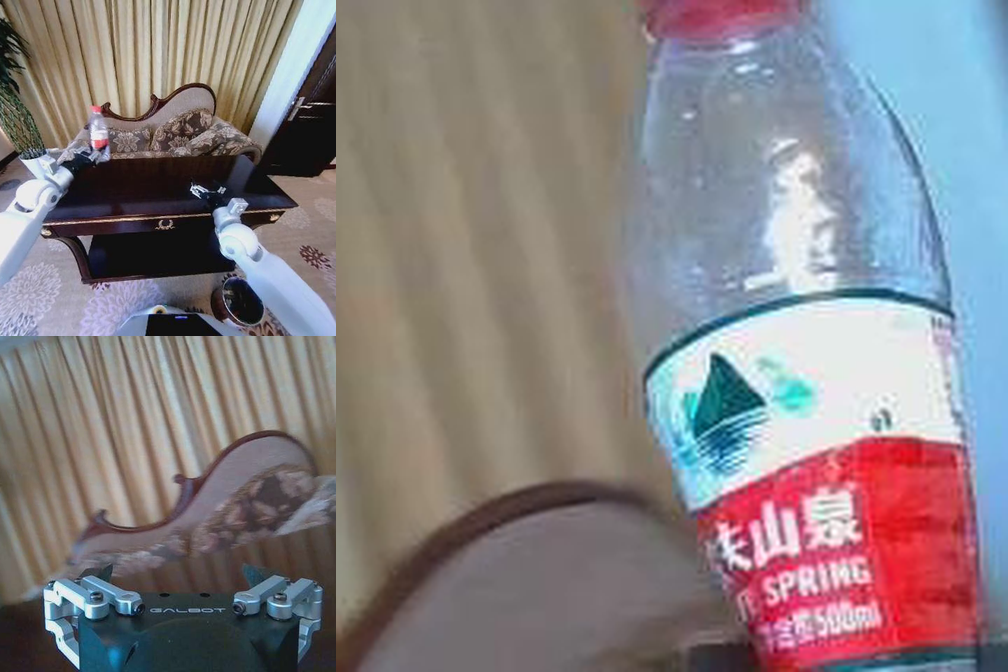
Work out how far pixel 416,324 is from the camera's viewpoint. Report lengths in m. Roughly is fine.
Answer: 2.4 metres
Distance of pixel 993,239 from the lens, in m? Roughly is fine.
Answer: 2.4 metres
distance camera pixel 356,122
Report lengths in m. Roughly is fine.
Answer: 2.5 metres
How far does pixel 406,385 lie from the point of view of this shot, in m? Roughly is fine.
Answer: 2.4 metres
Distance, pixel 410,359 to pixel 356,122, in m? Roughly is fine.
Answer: 0.5 metres
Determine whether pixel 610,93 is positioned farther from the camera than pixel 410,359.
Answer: yes
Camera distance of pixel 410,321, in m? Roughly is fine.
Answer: 2.4 metres
